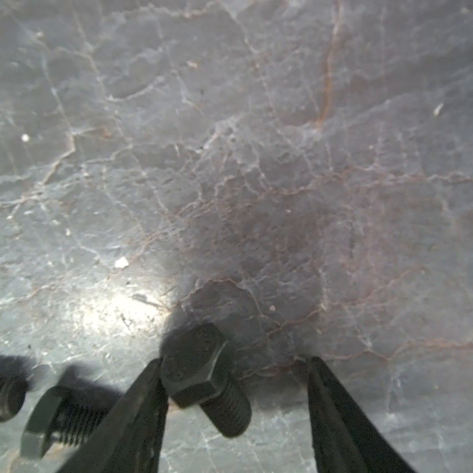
Quick one: lateral offset from the jaws to the black hex-head bolt at (197,362)? Measure in centimeters. Digits only. Count left as positive.
=> 1.1
how much do we translate the arm in the plane at right angles to the fingers to target the short black hex-head screw at (63,422)
Measure in centimeters. Digits only. Count left and up as positive.
=> [5.8, -0.9]
